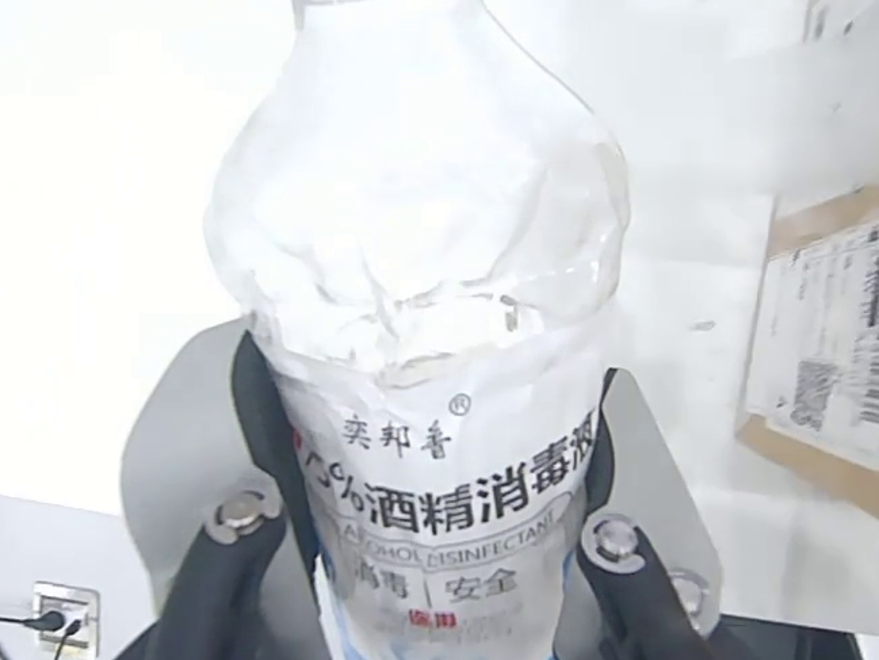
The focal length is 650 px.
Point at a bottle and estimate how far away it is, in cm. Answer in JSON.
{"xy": [419, 212], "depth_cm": 7.9}
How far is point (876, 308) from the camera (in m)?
0.210
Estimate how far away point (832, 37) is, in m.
0.273
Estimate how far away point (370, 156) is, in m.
0.079
